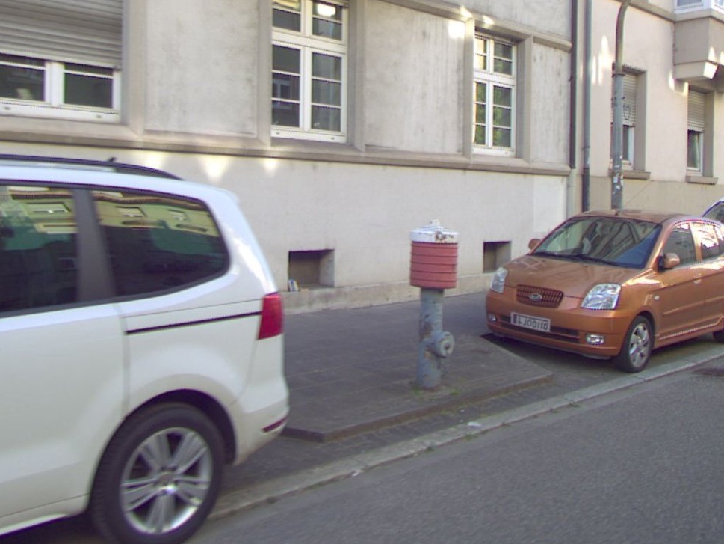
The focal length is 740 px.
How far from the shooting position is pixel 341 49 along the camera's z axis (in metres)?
9.46

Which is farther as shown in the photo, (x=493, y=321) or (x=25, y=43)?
(x=493, y=321)

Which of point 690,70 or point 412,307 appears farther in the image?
point 690,70

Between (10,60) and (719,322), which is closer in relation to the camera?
(10,60)

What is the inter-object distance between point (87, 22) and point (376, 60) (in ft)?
13.1

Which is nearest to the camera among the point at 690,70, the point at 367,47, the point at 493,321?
the point at 493,321

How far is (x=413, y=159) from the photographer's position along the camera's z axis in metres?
10.3

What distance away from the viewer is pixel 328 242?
9.34m

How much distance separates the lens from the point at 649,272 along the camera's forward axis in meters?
7.49

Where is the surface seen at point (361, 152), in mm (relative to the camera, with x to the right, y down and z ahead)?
(-17, -1491, 9527)

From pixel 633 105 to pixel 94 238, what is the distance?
1400 cm

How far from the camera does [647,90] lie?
1556 centimetres

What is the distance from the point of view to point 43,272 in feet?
9.79

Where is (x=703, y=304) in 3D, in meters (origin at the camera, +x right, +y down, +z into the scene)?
(3.64, 0.31, 8.29)

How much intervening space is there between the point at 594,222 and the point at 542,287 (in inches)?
55.4

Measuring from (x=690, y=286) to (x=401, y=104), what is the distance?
13.9 ft

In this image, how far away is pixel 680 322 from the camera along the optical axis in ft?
26.1

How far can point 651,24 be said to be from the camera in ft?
49.7

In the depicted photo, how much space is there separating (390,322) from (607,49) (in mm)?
8235

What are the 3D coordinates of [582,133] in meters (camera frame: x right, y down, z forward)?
(3.93, -2.40, 13.45)

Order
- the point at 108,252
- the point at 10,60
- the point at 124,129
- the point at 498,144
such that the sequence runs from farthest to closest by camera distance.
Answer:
the point at 498,144 > the point at 124,129 > the point at 10,60 > the point at 108,252

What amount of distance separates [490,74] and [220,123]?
5325 mm

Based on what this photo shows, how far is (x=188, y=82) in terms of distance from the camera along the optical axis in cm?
775
